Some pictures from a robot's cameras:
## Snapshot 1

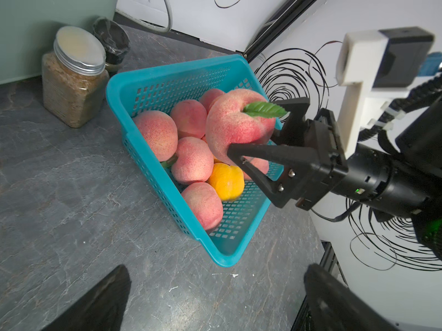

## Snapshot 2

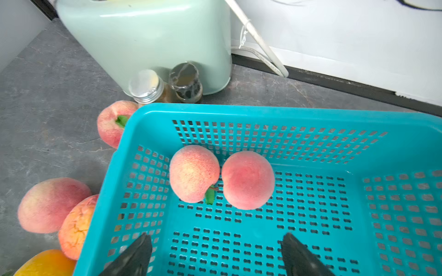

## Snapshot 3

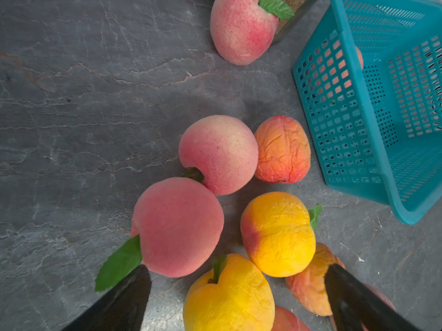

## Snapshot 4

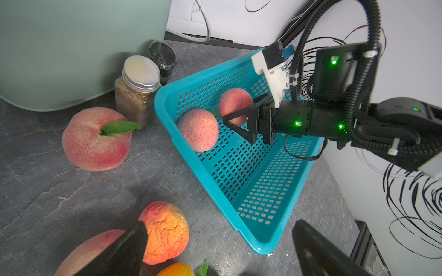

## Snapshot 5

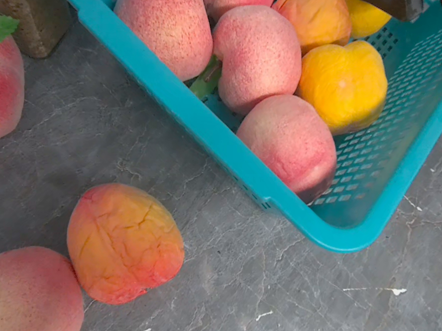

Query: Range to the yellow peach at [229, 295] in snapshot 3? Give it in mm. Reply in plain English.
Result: Roughly 141mm from the viewpoint.
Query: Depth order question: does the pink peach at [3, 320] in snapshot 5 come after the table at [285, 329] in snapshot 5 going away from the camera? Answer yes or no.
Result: No
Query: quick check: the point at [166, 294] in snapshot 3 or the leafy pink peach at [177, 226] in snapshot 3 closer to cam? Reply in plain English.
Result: Should be the leafy pink peach at [177, 226] in snapshot 3.
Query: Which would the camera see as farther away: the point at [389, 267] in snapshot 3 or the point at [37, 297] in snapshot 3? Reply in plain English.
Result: My answer is the point at [389, 267] in snapshot 3.
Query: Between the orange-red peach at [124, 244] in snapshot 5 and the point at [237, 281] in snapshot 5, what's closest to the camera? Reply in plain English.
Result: The orange-red peach at [124, 244] in snapshot 5 is the nearer one.
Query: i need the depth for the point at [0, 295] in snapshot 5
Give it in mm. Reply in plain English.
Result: It's roughly 174mm from the lens.
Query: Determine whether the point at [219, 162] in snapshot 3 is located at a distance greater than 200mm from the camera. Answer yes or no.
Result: No
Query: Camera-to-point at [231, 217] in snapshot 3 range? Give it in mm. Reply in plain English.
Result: About 216mm from the camera.
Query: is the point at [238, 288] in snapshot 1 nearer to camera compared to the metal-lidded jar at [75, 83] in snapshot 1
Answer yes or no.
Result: No
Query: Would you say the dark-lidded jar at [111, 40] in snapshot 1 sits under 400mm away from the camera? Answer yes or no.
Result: Yes
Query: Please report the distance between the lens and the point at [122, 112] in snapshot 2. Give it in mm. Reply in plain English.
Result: Roughly 245mm.
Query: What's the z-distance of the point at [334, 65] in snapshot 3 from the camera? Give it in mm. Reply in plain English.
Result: 199mm, roughly.
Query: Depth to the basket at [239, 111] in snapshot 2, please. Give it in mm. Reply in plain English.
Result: Approximately 179mm.
